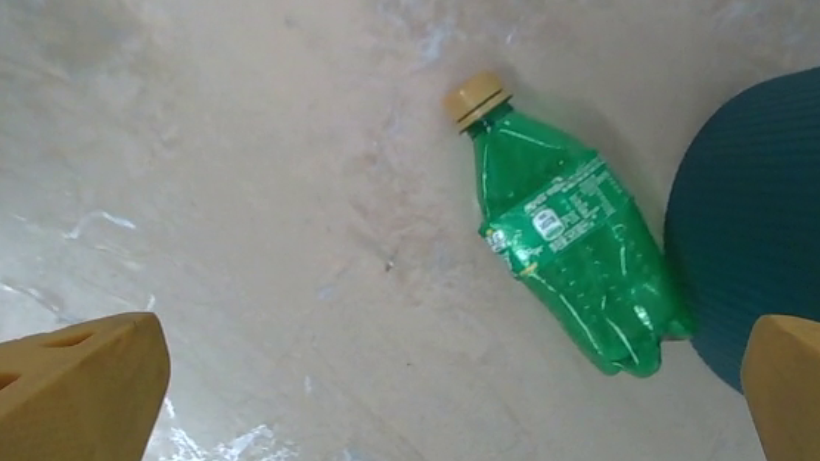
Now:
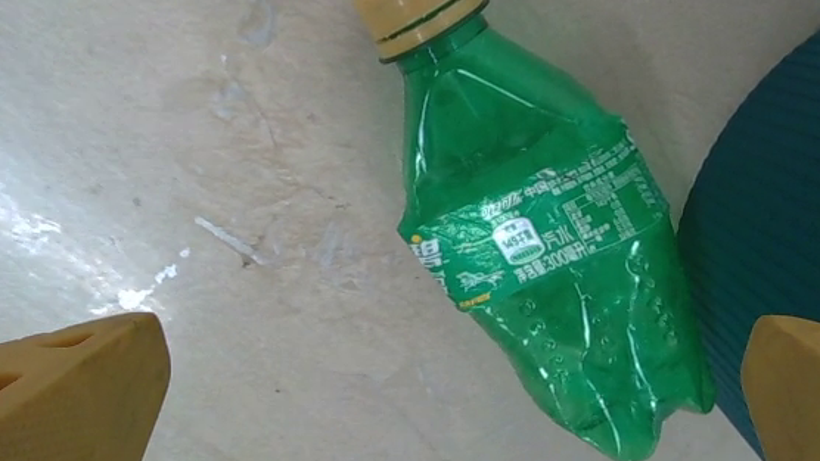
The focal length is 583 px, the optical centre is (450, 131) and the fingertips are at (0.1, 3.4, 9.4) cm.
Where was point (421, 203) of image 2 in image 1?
[489, 210]
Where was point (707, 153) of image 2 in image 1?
[670, 187]
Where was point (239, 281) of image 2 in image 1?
[384, 281]
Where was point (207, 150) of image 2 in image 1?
[366, 196]
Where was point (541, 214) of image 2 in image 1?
[558, 205]
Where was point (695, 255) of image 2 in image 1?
[679, 261]
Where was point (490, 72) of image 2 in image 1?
[518, 129]
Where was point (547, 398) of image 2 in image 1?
[584, 336]
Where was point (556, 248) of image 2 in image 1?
[571, 226]
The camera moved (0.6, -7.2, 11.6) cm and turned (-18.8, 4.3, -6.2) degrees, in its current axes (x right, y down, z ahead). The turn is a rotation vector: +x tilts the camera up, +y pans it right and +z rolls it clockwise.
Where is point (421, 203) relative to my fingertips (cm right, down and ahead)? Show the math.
Same point in image 1: (489, 210)
Lens distortion: small
Corrected for the turn = (489, 210) rotated by (18.8, -4.3, 6.2) degrees = (447, 19)
Disparity in y = 19 − 203 = -184 px
Pixels from centre = 19 − 131 = -112 px
Depth = (focal length × move down − pixels from centre × move ahead) / disparity = (583 × (-7.2) − (-112) × 11.6) / (-184) = (-4197.6 − (-1299.2)) / (-184) = -2898.4 / (-184) = 15.8 cm
Right of the camera = (x − centre x) × depth / focal length = (421 − 450) × 15.8 / 583 = -0.8 cm
Down from the camera = (y − centre y) × depth / focal length = (203 − 131) × 15.8 / 583 = 2.0 cm
From the fingertips = (right, down, depth) − fingertips = (-0.8, 2.0, 15.8) − (0.1, 3.4, 9.4) = (-0.9, -1.4, 6.4) cm
Between the fingers? no
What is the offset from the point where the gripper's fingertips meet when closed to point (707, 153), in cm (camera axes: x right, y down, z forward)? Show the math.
Same point in image 1: (670, 187)
Lens distortion: small
Corrected for the turn = (670, 187) rotated by (18.8, -4.3, 6.2) degrees = (627, 16)
Disparity in y = 16 − 153 = -137 px
Pixels from centre = 16 − 131 = -115 px
Depth = (focal length × move down − pixels from centre × move ahead) / disparity = (583 × (-7.2) − (-115) × 11.6) / (-137) = (-4197.6 − (-1334)) / (-137) = -2863.6 / (-137) = 20.9 cm
Right of the camera = (x − centre x) × depth / focal length = (707 − 450) × 20.9 / 583 = 9.2 cm
Down from the camera = (y − centre y) × depth / focal length = (153 − 131) × 20.9 / 583 = 0.8 cm
From the fingertips = (right, down, depth) − fingertips = (9.2, 0.8, 20.9) − (0.1, 3.4, 9.4) = (9.1, -2.6, 11.5) cm
Between the fingers? no
